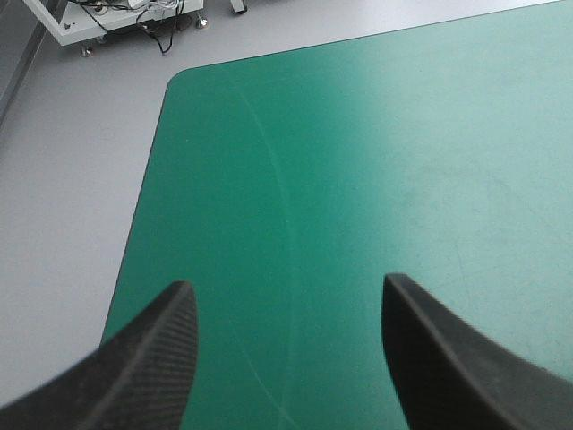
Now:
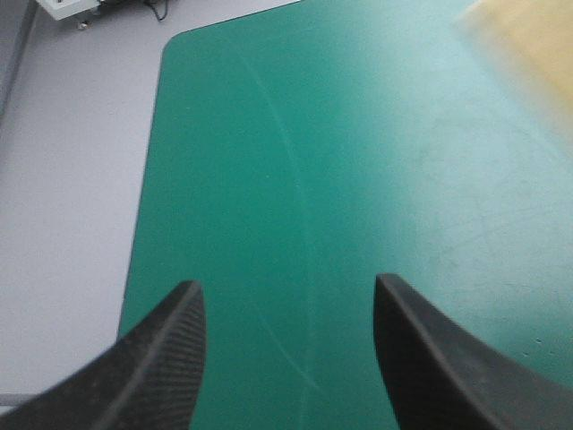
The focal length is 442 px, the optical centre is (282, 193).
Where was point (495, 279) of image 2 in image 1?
[471, 322]
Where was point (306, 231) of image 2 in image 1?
[292, 265]
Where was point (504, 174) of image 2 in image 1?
[483, 222]
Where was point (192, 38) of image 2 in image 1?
[196, 75]
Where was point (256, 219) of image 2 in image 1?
[244, 250]
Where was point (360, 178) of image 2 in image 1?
[347, 217]
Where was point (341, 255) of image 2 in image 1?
[325, 291]
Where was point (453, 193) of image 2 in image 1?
[435, 238]
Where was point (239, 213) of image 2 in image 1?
[228, 243]
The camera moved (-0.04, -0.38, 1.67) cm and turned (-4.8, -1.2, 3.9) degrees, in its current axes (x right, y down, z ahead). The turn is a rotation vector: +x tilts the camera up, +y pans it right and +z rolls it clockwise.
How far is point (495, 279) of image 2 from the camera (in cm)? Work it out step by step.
Match in image 1: (471, 322)
Lens distortion: small
With the camera's turn undone = (471, 322) rotated by (4.8, 1.2, -3.9) degrees = (485, 271)
Disparity in x = 485 − 495 = -10 px
Pixels from centre = 485 − 282 = 203 px
Depth = (focal length × move right − pixels from centre × move ahead) ÷ disparity = (442 × (-0.04) − 203 × 1.67) ÷ (-10) = (-17.68 − 339.01) ÷ (-10) = -356.69 ÷ (-10) = 35.7 cm
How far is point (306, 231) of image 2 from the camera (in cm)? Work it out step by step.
Match in image 1: (292, 265)
Lens distortion: small
With the camera's turn undone = (292, 265) rotated by (4.8, 1.2, -3.9) degrees = (305, 226)
Disparity in y = 226 − 231 = -5 px, too small to triangulate
Depth by eye ≈ 43.3 cm
